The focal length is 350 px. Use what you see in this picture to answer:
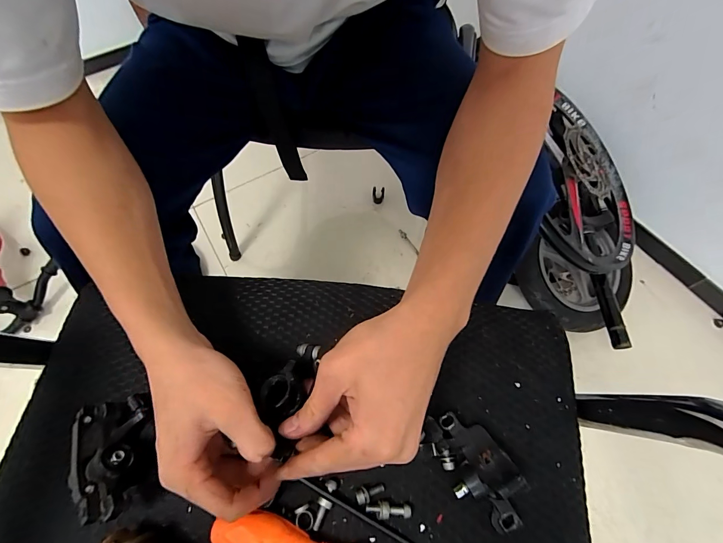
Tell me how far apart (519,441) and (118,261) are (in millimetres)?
331

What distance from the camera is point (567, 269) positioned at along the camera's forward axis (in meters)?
0.766

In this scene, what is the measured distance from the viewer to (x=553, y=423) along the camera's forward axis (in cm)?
27.8

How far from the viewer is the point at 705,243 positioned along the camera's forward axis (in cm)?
76.0

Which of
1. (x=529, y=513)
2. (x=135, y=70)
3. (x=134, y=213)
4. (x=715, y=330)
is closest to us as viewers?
(x=529, y=513)

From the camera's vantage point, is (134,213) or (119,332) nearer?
(134,213)

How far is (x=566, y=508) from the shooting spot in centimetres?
25.7

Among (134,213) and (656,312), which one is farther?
(656,312)

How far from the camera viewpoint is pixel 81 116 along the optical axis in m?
0.277

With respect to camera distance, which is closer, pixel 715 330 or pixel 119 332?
pixel 119 332

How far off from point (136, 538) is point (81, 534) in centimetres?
5.6

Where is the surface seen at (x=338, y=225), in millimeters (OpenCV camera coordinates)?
(-61, -122, 925)

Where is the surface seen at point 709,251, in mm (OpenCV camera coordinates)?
(752, -42, 747)

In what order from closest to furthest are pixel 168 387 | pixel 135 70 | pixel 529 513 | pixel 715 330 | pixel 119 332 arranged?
pixel 168 387, pixel 529 513, pixel 119 332, pixel 135 70, pixel 715 330

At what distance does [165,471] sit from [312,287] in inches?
7.20

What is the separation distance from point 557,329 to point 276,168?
88.3 centimetres

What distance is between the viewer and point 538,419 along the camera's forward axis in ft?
0.911

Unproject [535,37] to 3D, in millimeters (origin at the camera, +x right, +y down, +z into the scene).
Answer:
(124, -167, 248)

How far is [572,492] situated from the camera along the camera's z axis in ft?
0.865

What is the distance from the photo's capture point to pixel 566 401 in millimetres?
291

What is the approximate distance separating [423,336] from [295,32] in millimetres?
279

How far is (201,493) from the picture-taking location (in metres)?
0.217

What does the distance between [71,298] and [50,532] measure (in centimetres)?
81.1
